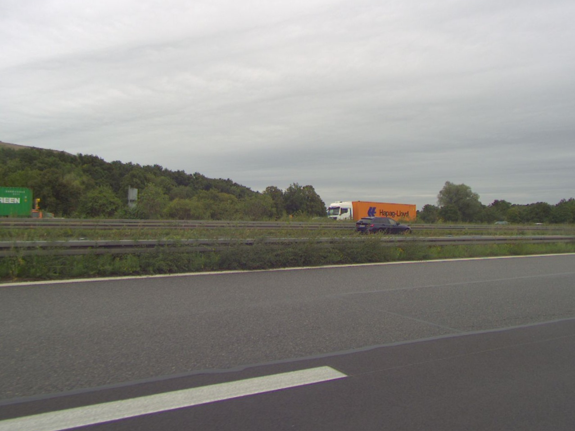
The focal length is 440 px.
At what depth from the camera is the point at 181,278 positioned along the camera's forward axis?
9.28m

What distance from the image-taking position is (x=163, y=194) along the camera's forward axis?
3027 centimetres

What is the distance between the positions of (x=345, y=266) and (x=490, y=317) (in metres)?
5.56

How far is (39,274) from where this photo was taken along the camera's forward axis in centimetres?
856

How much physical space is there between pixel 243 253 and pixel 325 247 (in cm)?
278

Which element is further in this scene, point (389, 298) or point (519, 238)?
point (519, 238)

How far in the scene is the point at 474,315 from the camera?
6924mm

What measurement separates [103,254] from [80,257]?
0.51 meters

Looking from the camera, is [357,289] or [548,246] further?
[548,246]

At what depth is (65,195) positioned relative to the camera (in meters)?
72.6

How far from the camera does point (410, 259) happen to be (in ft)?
48.1

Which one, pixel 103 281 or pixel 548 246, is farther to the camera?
pixel 548 246

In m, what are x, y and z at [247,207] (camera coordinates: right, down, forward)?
(-3.23, -0.64, 35.13)

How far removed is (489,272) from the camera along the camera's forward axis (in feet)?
39.5

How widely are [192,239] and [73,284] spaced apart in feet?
10.7

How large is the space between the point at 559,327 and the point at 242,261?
6928mm

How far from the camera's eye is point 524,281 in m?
10.9

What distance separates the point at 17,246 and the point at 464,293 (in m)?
9.03

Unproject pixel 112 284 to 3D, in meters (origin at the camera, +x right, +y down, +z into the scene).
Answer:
(-3.28, 1.23, 8.04)

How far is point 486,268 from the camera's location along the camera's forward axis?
13.2 metres

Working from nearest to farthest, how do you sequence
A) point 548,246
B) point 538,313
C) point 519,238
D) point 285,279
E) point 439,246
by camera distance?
point 538,313 → point 285,279 → point 439,246 → point 519,238 → point 548,246

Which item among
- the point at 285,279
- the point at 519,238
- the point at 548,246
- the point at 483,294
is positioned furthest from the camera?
the point at 548,246

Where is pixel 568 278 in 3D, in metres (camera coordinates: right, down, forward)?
(6.85, 1.49, 11.55)
